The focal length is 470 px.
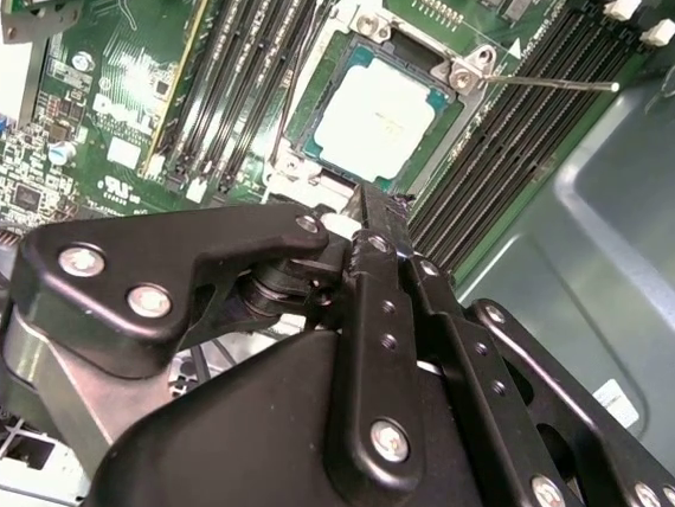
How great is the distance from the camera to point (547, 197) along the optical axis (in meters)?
0.225

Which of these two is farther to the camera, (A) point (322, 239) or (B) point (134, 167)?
(B) point (134, 167)

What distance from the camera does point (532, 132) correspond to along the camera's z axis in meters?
0.211

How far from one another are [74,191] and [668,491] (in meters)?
0.248

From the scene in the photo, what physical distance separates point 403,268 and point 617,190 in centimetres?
12.1

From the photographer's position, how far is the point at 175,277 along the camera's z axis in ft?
0.249

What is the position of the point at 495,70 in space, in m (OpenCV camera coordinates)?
(0.068, -0.079, 0.198)

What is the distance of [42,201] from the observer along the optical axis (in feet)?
0.756

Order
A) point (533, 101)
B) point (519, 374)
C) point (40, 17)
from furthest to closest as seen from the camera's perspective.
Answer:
point (533, 101)
point (40, 17)
point (519, 374)

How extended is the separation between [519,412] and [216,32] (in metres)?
0.175

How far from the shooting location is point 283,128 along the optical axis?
7.87 inches

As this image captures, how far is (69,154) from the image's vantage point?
0.697 feet

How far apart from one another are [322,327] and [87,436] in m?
0.055

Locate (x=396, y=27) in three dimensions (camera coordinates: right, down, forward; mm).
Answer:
(23, -90, 184)

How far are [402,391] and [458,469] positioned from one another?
0.015m

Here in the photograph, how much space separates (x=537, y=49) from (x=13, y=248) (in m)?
0.289

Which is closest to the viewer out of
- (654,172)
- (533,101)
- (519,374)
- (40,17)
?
(519,374)

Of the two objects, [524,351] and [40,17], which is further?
[40,17]

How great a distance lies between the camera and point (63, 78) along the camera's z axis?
19.8 centimetres

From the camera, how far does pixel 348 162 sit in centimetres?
21.3

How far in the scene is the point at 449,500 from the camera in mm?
67

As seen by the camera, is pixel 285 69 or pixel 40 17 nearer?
pixel 40 17

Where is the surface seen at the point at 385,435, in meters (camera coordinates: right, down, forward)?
(0.006, 0.025, 0.064)
